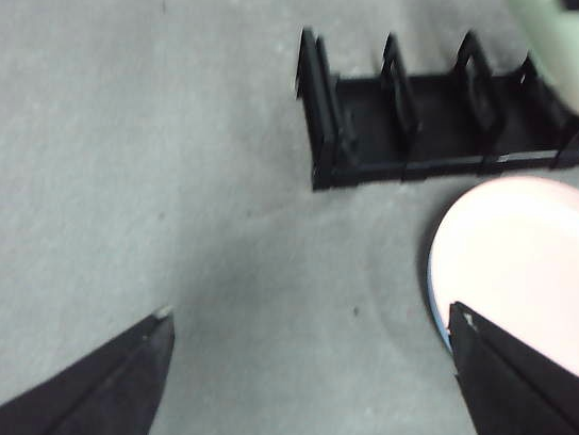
* **far object the rack at x=443, y=123 vs the surface at x=131, y=260:** The rack at x=443, y=123.
* **camera-to-pink plate at x=549, y=268 distance:** 41 centimetres.
* **more distant: the surface at x=466, y=268 or the surface at x=502, y=389:** The surface at x=466, y=268.
* **depth at the surface at x=102, y=73:** 48 centimetres.
* **the surface at x=364, y=308 observed depth:** 39 centimetres.
* **depth reading for the surface at x=318, y=376:** 36 centimetres.
